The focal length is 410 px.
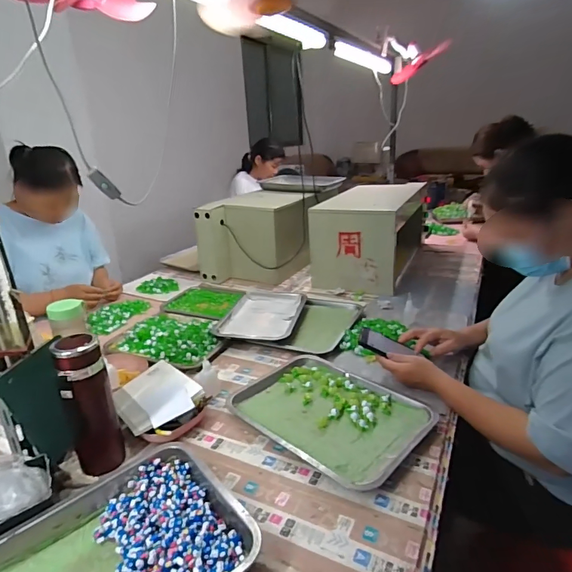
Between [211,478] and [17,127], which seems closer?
[211,478]

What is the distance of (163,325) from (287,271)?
492mm

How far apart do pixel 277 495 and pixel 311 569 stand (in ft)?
0.395

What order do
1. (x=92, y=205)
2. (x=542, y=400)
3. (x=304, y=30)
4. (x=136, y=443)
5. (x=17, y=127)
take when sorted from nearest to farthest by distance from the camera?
(x=542, y=400), (x=136, y=443), (x=304, y=30), (x=17, y=127), (x=92, y=205)

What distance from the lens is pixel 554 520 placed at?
0.796 metres

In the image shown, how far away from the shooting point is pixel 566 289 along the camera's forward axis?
0.653 meters

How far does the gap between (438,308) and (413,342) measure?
0.875ft

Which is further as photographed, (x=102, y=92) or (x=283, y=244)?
(x=102, y=92)

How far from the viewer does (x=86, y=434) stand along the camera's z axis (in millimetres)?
647

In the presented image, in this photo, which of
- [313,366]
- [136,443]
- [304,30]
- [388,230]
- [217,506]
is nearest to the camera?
[217,506]

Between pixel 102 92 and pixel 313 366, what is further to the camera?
pixel 102 92

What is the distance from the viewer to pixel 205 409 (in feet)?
2.635

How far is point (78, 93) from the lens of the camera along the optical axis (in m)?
2.335

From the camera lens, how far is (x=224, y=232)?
1447 millimetres

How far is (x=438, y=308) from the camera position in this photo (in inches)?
45.21

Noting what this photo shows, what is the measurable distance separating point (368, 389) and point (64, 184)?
1.023 metres

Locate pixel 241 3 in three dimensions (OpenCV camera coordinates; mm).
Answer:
(-91, -576, 827)

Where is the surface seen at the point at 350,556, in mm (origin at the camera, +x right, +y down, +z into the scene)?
(82, 342, 513)

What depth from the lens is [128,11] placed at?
85.1 cm

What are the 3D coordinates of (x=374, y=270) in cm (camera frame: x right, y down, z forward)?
(27.1, -4.9, 124.8)

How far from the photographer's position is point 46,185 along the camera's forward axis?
1.186 meters

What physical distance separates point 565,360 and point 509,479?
1.352 feet

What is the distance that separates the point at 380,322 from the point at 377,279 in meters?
0.223
